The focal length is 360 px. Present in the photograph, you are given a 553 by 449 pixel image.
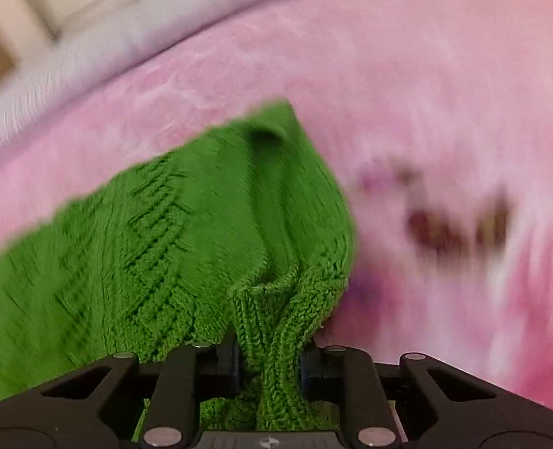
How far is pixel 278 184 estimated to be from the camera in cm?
19.7

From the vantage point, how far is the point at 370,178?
0.753ft

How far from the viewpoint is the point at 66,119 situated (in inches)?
28.91

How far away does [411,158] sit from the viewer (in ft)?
0.753

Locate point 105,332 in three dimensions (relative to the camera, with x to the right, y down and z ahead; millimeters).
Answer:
(-82, 51, 153)

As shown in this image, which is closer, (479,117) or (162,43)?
(479,117)

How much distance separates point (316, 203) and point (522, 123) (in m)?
0.177

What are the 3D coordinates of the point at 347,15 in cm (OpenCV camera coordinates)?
(11.7, -35.0, 52.2)

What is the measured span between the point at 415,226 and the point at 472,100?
150 mm

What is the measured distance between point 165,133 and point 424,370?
423mm

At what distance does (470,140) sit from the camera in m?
0.221

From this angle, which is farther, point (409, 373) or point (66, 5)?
point (66, 5)

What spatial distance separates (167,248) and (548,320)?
0.190 meters

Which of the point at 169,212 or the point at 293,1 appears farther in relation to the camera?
the point at 293,1

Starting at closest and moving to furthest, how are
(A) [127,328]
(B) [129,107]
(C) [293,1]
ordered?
(A) [127,328] → (B) [129,107] → (C) [293,1]

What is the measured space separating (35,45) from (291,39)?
1952 mm

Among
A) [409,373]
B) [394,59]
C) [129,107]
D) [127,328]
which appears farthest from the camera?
[129,107]

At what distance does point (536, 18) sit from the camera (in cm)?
33.3

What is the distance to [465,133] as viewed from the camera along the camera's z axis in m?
0.228

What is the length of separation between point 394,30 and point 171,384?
19.32 inches

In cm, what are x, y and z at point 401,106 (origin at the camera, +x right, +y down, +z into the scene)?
(10.4, -10.0, 27.9)

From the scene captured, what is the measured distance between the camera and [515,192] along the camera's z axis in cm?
17.6

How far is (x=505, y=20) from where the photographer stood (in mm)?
349
